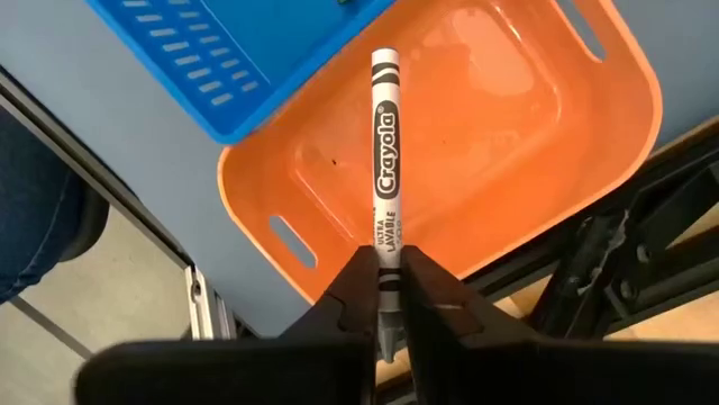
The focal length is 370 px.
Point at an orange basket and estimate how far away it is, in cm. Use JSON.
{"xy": [530, 118], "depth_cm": 17.5}
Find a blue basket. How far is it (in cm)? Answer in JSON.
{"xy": [230, 51], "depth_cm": 18.3}
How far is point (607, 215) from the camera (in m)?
0.17
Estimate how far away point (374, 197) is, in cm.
10.5
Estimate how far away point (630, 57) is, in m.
0.11
